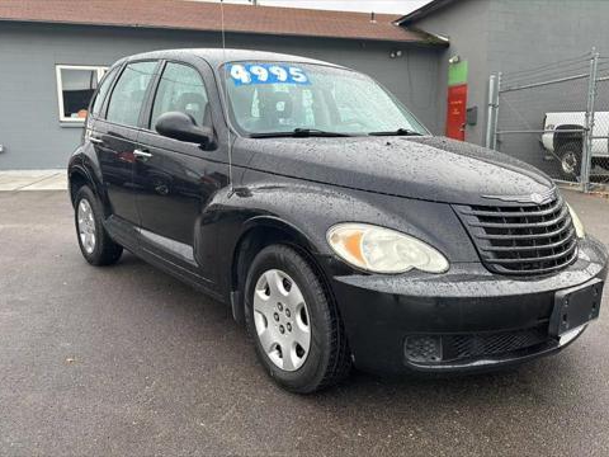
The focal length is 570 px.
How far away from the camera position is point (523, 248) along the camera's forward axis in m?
2.44

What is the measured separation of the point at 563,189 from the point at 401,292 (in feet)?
31.6

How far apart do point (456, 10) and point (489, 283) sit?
13.5 metres

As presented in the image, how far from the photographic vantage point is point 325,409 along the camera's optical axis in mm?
2663

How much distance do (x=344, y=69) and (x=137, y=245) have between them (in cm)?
197

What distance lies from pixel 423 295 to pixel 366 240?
332 mm

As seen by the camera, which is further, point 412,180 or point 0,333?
point 0,333

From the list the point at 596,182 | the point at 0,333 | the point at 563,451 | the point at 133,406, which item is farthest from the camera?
the point at 596,182

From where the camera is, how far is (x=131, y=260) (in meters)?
5.41

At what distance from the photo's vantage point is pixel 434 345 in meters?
2.35

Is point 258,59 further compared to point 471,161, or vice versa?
point 258,59

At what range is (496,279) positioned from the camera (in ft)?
7.67

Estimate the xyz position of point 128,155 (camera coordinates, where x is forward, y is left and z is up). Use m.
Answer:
(4.10, 1.24, 0.52)

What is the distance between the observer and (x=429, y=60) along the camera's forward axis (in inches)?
604

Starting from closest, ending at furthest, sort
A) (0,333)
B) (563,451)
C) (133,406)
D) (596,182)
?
1. (563,451)
2. (133,406)
3. (0,333)
4. (596,182)

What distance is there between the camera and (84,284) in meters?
4.70

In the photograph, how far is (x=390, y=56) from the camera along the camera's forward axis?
1521cm

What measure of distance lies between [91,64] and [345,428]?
13671mm

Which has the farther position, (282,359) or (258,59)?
(258,59)

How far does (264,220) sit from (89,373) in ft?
4.21

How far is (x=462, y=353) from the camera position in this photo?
236 centimetres

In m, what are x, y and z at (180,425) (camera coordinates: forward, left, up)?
(2.56, 0.55, -0.88)

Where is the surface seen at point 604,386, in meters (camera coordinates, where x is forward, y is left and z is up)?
(2.86, -1.55, -0.82)
